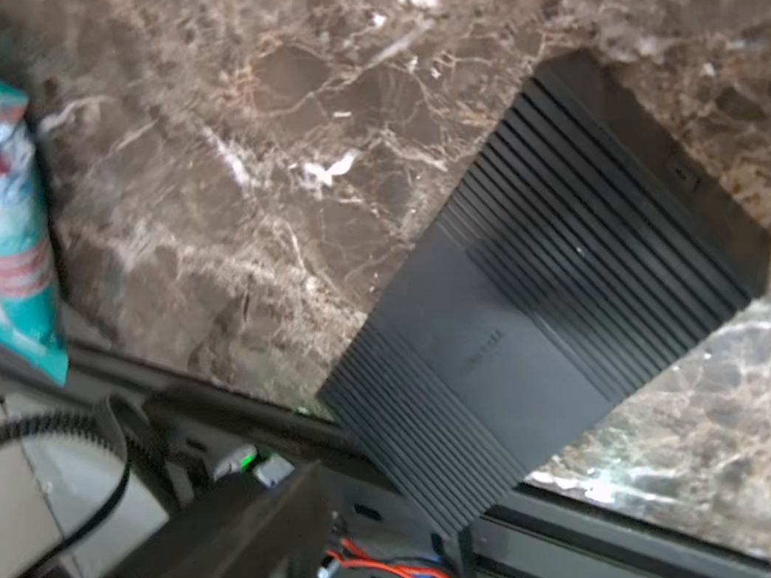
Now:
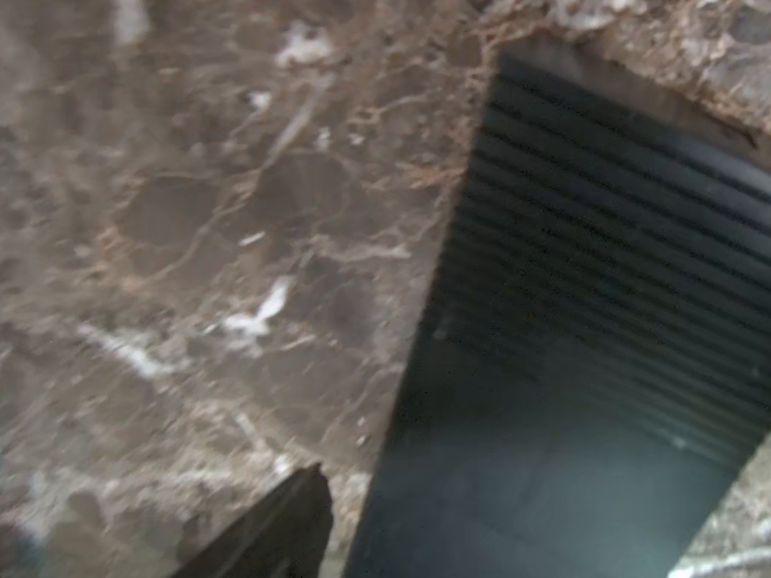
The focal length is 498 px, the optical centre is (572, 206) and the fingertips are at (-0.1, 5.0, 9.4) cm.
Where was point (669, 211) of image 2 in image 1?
[616, 211]
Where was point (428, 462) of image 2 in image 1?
[412, 316]
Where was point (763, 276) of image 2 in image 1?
[664, 278]
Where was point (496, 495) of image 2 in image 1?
[449, 356]
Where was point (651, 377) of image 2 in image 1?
[574, 316]
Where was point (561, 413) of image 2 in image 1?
[509, 318]
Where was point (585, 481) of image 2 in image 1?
[512, 371]
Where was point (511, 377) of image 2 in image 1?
[485, 280]
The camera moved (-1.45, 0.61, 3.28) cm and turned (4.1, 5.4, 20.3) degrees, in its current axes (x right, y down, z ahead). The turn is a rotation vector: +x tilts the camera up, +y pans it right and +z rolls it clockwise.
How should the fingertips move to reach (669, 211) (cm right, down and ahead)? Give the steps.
Same point in image 1: (616, 211)
Lens distortion: small
With the camera's turn undone = (616, 211) rotated by (-4.1, -5.4, -20.3) degrees = (575, 239)
Shift in x = 575 - 669 = -94 px
Pixels from centre = 575 - 572 = 3 px
Depth = (focal length · move right - pixels from centre · move ahead) / shift = (498 · (-1.45) - 3 · 3.28) / (-94) = (-722.1 - 9.84) / (-94) = -731.94 / (-94) = 7.8 cm
Right of the camera = (x - centre x) · depth / focal length = (669 - 572) · 7.8 / 498 = 1.5 cm
Down from the camera = (y - centre y) · depth / focal length = (211 - 206) · 7.8 / 498 = 0.1 cm
From the fingertips = (right, down, depth) - fingertips = (1.5, 0.1, 7.8) - (-0.1, 5.0, 9.4) = (1.6, -4.9, -1.6) cm
If I closed now, would that point be between the fingertips? no
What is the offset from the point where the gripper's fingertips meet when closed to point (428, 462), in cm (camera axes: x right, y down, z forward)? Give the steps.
Same point in image 1: (412, 316)
Lens distortion: small, but non-square pixels can throw off triangulation
Depth by eye ≈ 10.7 cm
Right of the camera ≈ -3.1 cm
Down from the camera ≈ 5.2 cm
From the fingertips = (right, down, depth) - fingertips = (-3.1, 5.2, 10.7) - (-0.1, 5.0, 9.4) = (-3.0, 0.2, 1.3) cm
If I closed now, would that point be between the fingertips? maybe
